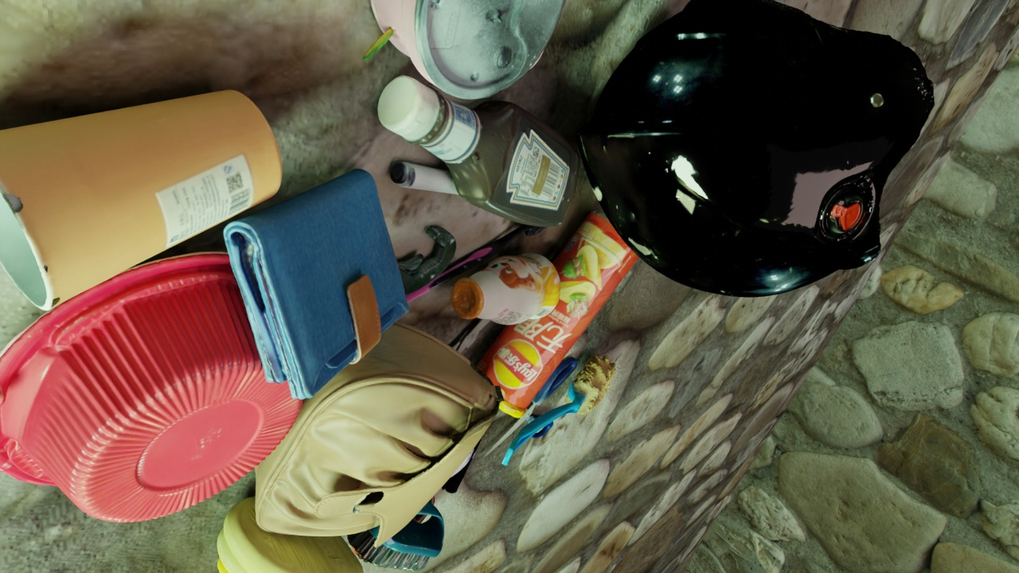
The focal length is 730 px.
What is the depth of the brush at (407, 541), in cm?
76.1
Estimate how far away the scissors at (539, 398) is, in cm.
91.7
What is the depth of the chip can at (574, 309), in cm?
74.3
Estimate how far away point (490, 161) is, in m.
0.51
